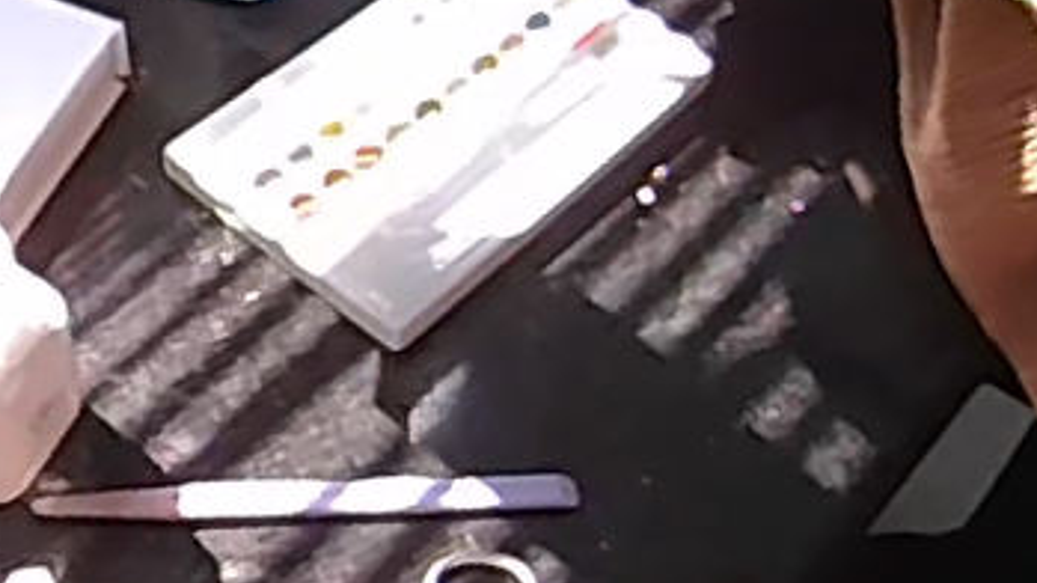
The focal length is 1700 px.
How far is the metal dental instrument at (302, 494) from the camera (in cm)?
44.1
